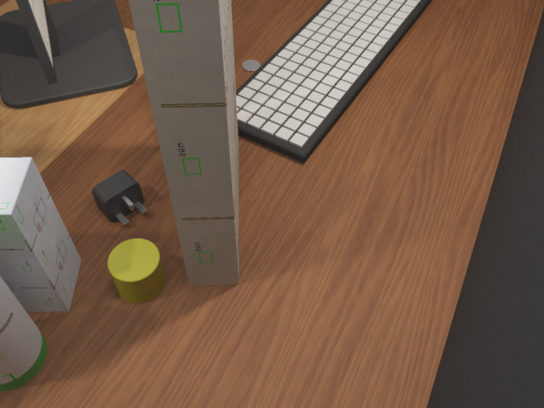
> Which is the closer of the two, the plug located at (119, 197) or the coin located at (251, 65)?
plug
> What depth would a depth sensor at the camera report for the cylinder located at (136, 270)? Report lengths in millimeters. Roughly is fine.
472
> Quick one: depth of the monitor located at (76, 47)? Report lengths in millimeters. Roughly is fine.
728
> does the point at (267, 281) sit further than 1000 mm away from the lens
no
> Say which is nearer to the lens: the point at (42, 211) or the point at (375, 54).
point at (42, 211)
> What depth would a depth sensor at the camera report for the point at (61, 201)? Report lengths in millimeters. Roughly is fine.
571
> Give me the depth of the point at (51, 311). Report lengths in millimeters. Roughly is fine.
489
